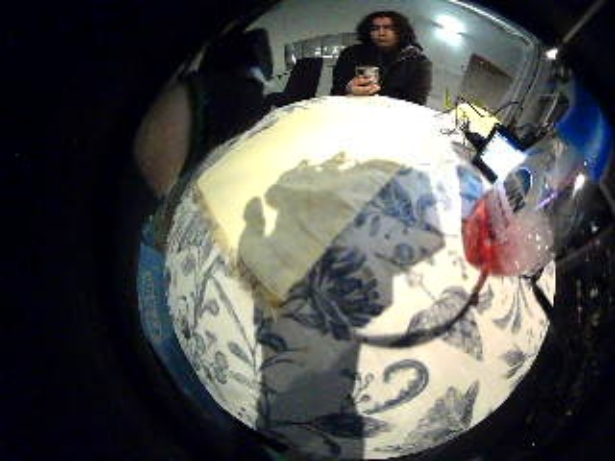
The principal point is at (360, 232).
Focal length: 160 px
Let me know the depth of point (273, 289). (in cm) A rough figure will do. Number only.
15

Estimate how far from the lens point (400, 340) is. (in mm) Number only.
133

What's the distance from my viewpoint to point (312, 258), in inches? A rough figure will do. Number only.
7

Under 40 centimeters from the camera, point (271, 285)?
yes

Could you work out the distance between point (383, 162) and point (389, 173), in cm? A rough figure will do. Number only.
3

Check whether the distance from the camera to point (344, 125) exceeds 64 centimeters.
no

